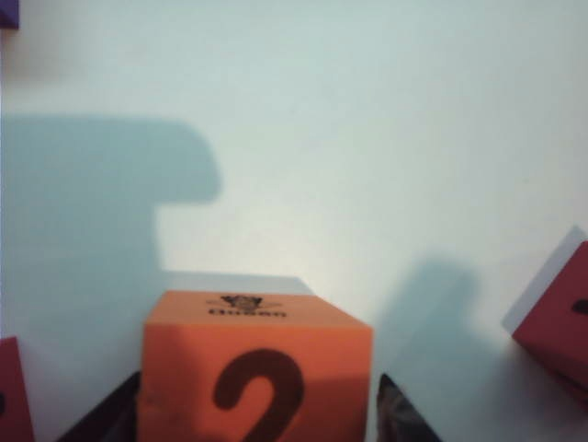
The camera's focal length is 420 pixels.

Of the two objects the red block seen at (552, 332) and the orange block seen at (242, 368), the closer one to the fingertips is the orange block.
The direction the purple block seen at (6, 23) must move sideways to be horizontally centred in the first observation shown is right.
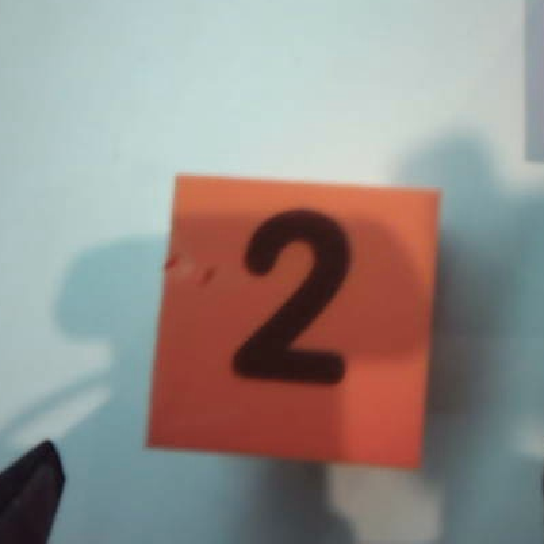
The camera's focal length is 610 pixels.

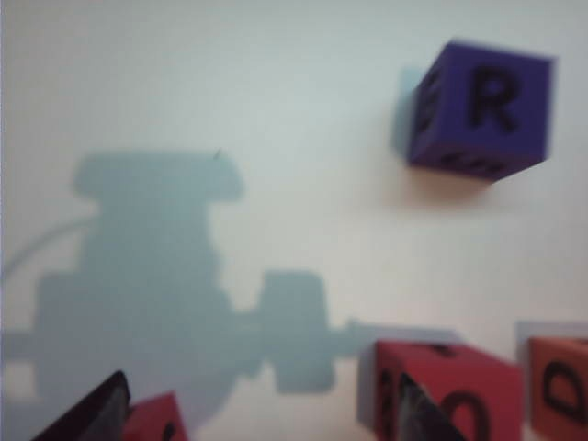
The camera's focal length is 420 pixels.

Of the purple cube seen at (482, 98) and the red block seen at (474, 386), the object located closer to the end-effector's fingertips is the red block.
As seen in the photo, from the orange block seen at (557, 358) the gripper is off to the left.
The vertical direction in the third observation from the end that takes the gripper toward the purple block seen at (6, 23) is up.
